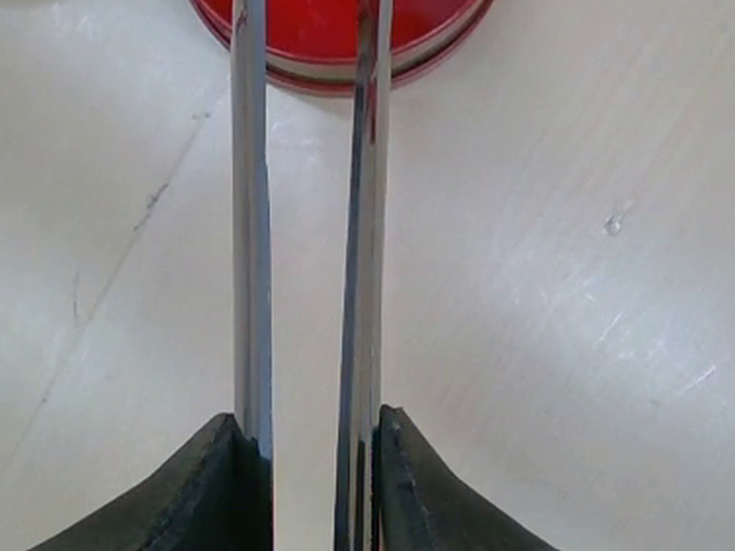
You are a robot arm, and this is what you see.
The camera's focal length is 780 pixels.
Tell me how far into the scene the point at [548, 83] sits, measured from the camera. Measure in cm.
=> That's 26.6 cm.
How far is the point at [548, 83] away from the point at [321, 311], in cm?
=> The distance is about 10.9 cm.
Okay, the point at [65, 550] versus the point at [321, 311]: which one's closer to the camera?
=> Looks like the point at [65, 550].
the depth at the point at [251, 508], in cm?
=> About 12.8 cm from the camera.
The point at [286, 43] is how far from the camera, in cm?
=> Roughly 24.3 cm from the viewpoint.
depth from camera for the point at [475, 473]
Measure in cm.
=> Around 26.8 cm.
